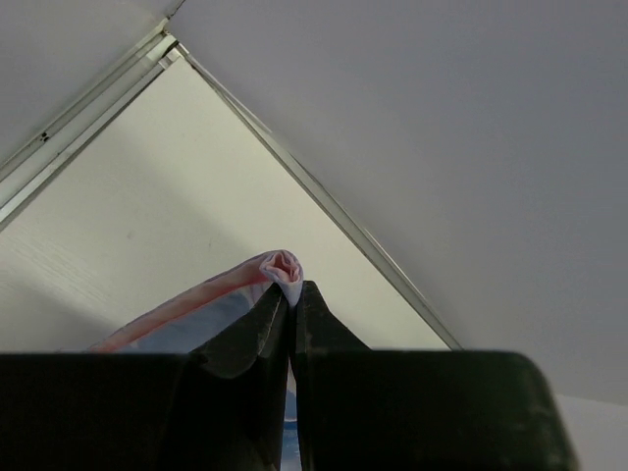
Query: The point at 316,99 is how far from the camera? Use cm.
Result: 55.0
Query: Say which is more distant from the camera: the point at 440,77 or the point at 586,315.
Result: point at 586,315
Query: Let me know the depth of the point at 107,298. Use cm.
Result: 44.3
